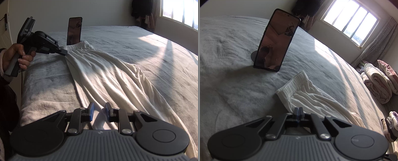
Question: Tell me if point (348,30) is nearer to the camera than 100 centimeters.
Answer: No

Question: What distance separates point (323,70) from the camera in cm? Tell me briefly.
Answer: Measured from the camera, point (323,70) is 44.9 centimeters away.

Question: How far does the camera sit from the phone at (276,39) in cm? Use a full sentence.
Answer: The range from the camera to the phone at (276,39) is 21.5 centimeters.

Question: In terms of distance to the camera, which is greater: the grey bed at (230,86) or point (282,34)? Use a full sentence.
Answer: Between the grey bed at (230,86) and point (282,34), the greater distance from the camera belongs to point (282,34).

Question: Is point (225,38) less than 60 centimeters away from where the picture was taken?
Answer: Yes

